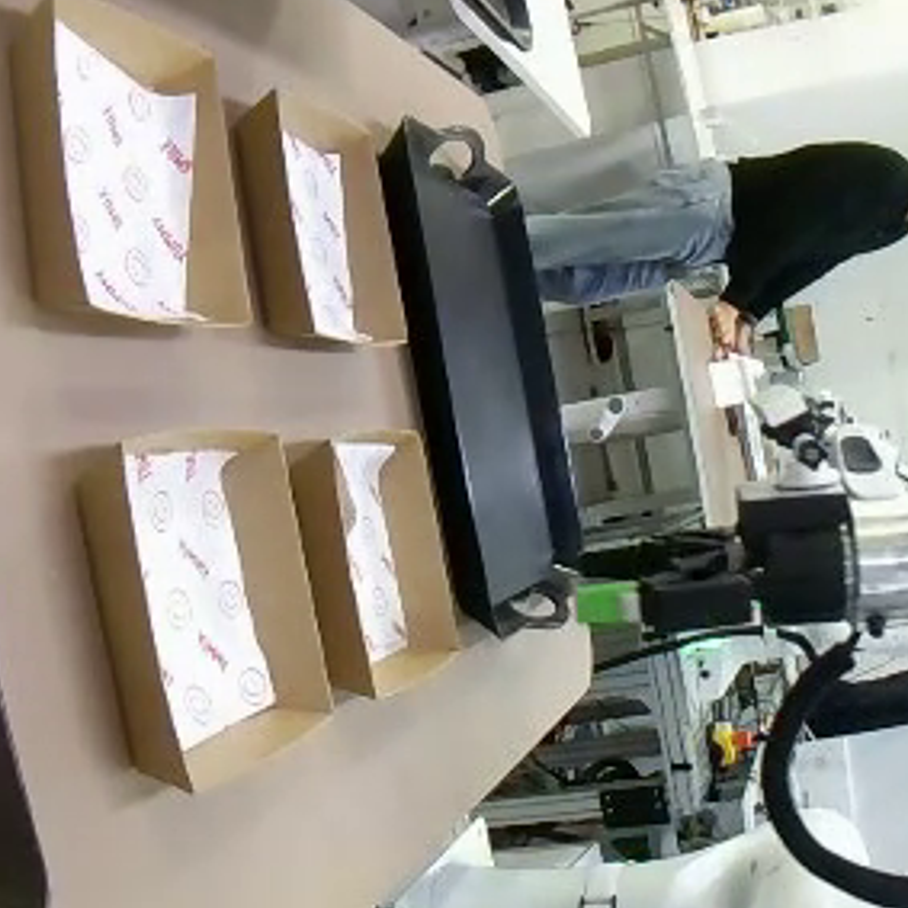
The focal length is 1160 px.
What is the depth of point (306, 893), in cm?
56.4
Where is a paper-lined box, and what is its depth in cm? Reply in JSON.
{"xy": [187, 514], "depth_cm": 51.1}
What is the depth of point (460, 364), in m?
0.864
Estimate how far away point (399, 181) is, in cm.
78.3
